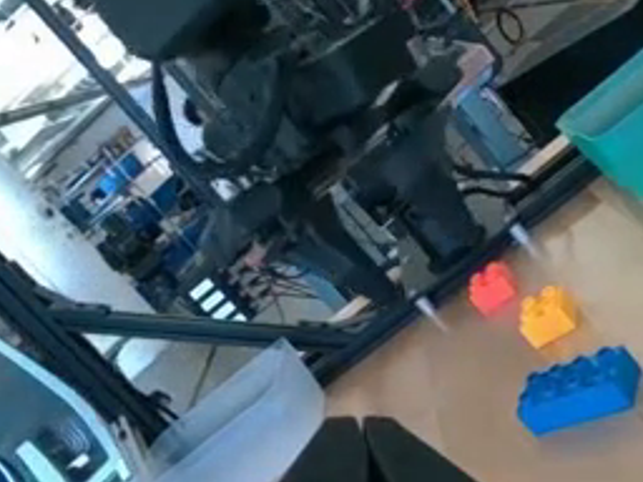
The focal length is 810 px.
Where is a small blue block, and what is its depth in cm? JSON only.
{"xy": [583, 390], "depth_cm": 43.7}
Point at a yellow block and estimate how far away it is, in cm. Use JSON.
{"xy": [551, 307], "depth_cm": 54.5}
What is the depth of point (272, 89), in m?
0.436
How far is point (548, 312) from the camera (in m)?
0.546
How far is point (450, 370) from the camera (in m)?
0.631
